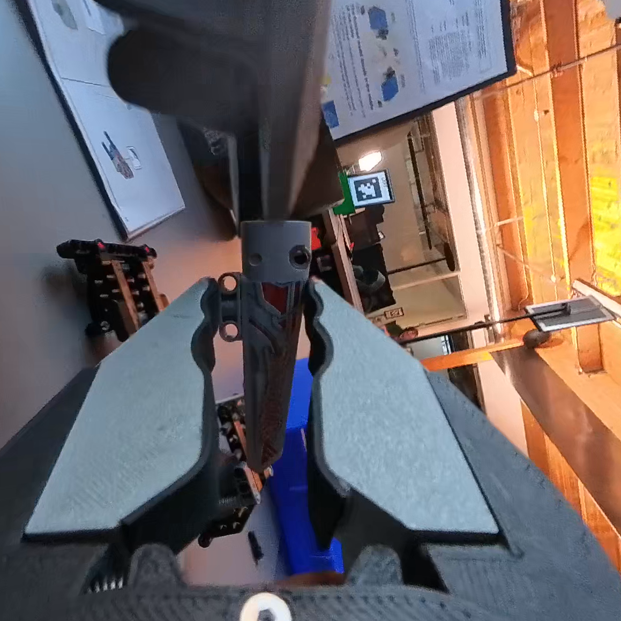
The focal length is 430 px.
Operator: Where along the depth axis is the grey lego panel seen at x=267, y=372, counting from the camera? No need to be exact. Reply in plain English.
Robot: Measured from the camera, the grey lego panel seen at x=267, y=372 is 148 mm away.
Operator: Length of the straight line joining the grey lego panel seen at x=267, y=372 and point x=49, y=260? No need to be exact. Reply in plain English.
Robot: As the crow flies, the grey lego panel seen at x=267, y=372 to point x=49, y=260 is 136 mm.
Operator: How far into the scene is point x=48, y=343, counting from the camera? No need to be exact. Reply in plain English.
Robot: The distance from the camera to point x=48, y=343 is 188 mm.
